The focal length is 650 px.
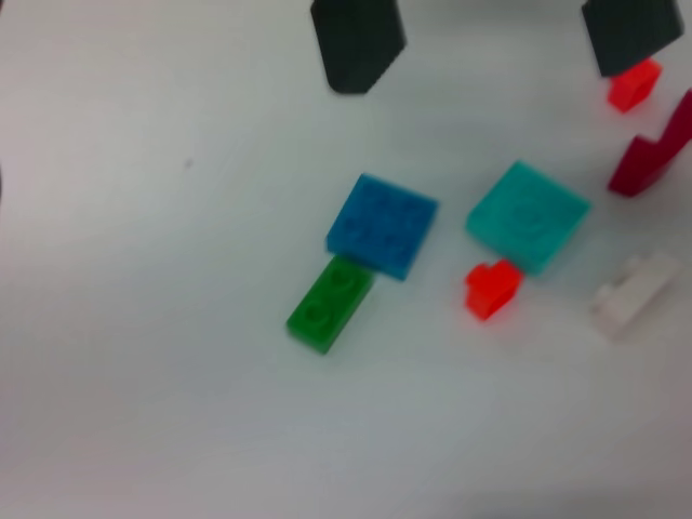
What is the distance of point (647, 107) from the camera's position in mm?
270

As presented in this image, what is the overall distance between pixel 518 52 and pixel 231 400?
190mm

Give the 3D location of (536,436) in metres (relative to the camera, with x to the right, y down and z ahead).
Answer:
(0.059, 0.055, 0.211)

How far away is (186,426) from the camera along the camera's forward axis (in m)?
0.22

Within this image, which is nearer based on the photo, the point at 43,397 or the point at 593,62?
the point at 43,397

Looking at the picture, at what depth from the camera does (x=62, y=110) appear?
0.925 feet

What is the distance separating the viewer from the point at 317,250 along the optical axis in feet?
0.81

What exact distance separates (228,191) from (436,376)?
0.358ft

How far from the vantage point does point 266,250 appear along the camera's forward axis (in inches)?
9.71

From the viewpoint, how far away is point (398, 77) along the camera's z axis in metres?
0.28

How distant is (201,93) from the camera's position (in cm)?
28.4

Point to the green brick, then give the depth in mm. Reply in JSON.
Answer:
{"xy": [330, 304], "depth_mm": 227}

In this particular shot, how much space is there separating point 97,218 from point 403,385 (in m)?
0.13

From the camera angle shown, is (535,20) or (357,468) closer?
(357,468)

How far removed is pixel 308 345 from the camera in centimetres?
22.4

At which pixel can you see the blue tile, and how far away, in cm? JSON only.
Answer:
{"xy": [381, 224], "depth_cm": 24.0}

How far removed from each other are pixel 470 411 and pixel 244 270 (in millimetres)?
95

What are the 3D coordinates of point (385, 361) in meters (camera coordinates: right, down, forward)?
(0.011, 0.034, 0.225)
